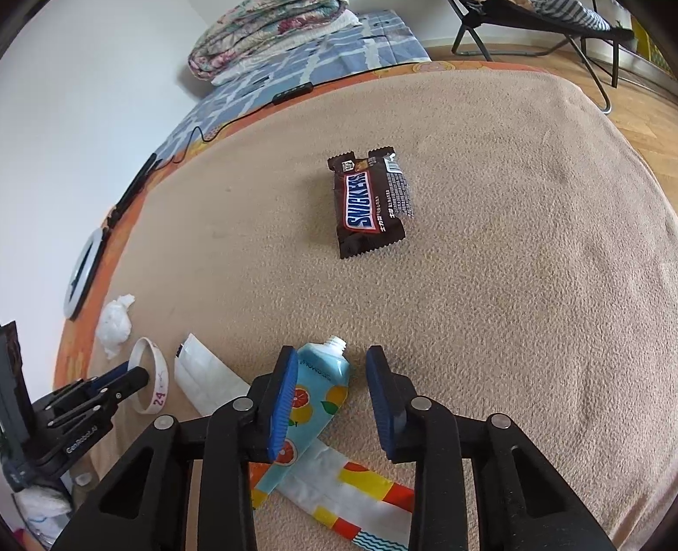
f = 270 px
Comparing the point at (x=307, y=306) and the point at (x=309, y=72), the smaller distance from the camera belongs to the point at (x=307, y=306).
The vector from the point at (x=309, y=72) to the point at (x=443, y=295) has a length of 56.7 cm.
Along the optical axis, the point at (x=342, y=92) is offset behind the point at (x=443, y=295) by 12.1 cm.
